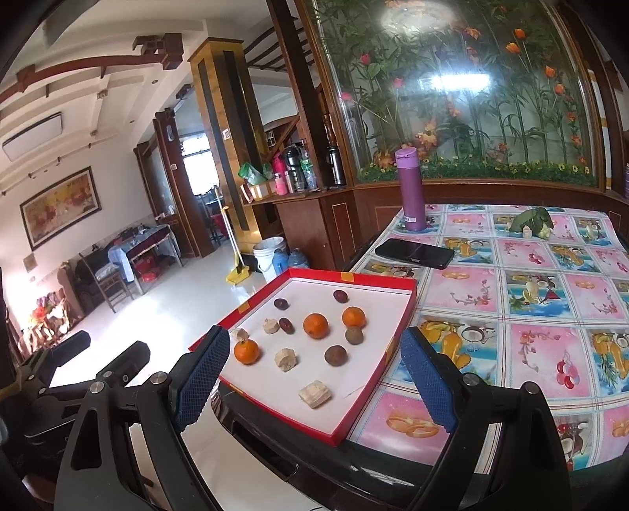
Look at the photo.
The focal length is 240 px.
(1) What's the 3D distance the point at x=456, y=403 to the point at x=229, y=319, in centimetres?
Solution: Straight line: 37.5 centimetres.
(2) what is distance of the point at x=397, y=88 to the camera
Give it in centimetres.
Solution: That's 113.2 centimetres.
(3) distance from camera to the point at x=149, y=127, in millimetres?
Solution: Estimated at 3000 millimetres.
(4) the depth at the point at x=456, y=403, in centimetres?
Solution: Somewhere near 6.0 centimetres.
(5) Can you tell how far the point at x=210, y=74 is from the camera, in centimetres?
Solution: Around 162.2 centimetres.
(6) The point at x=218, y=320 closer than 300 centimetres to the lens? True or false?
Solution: true
